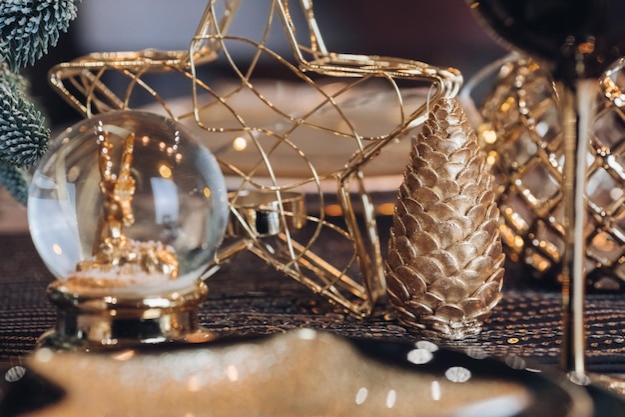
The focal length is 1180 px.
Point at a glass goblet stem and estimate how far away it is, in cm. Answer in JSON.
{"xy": [575, 220], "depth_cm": 46.7}
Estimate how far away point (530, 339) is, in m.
0.538
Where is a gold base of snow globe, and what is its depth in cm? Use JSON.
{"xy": [124, 318], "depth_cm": 48.4}
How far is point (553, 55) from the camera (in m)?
0.455
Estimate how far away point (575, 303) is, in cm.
46.5
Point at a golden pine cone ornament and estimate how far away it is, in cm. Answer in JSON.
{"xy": [446, 232], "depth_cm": 52.8}
